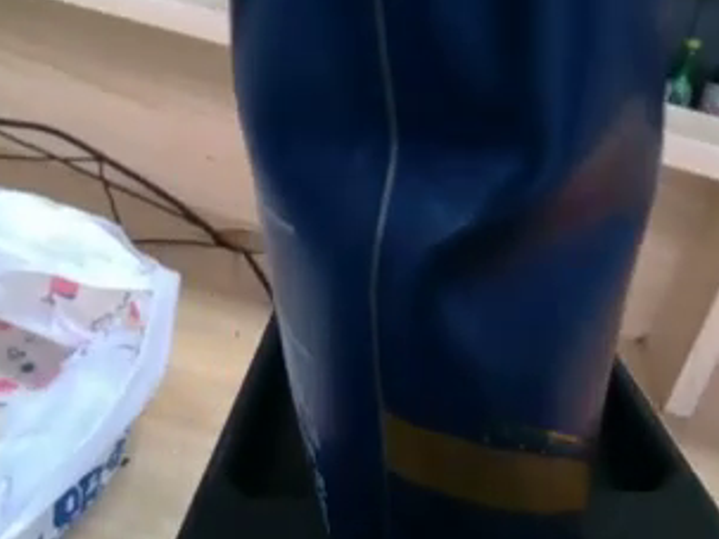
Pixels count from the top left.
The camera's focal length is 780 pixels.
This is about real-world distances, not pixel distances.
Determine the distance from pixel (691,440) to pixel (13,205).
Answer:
Approx. 43.9 cm.
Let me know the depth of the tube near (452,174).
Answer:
Approx. 5.3 cm.
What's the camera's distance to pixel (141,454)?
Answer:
Approx. 38.1 cm.
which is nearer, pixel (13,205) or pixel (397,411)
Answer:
Pixel (397,411).
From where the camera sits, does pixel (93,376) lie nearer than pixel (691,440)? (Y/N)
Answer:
Y.
